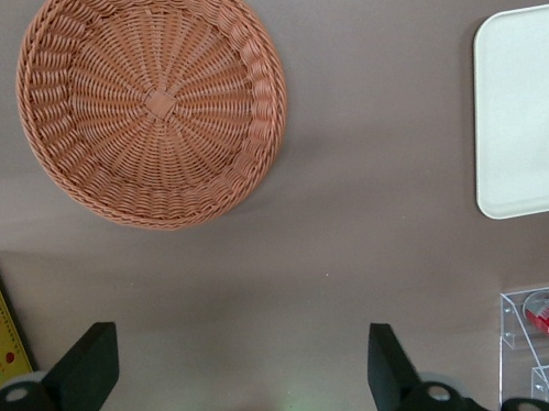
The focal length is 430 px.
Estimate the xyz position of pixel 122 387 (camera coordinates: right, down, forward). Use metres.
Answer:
(-0.233, 0.279, 0.661)

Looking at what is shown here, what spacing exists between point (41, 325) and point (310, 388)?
1.353ft

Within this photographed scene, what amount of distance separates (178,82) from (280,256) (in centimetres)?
26.5

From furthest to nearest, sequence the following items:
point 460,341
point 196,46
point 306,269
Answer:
point 460,341
point 306,269
point 196,46

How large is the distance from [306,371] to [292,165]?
32.8 centimetres

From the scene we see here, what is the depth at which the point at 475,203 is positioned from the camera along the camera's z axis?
0.578m

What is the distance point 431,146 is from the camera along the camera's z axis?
0.549m

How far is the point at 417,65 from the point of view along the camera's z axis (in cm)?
51.4

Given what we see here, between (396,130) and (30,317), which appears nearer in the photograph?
(396,130)

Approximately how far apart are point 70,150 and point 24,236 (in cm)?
15.6

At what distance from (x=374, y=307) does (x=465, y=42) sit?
0.377 meters

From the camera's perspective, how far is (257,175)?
499 mm

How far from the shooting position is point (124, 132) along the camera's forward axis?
1.721ft

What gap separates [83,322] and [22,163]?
0.241 meters

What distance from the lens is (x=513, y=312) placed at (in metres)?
0.632

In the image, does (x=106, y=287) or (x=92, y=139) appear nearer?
(x=92, y=139)

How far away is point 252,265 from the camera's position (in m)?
0.598

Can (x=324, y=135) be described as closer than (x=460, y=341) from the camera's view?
Yes

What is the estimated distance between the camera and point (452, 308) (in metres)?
0.632

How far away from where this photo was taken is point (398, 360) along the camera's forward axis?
12.1 cm

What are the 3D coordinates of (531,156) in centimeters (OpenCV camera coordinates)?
(34.0, -6.5, 55.6)

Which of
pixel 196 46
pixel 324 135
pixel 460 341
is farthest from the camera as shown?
pixel 460 341

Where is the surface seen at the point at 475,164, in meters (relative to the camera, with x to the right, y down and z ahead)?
(0.266, -0.055, 0.558)
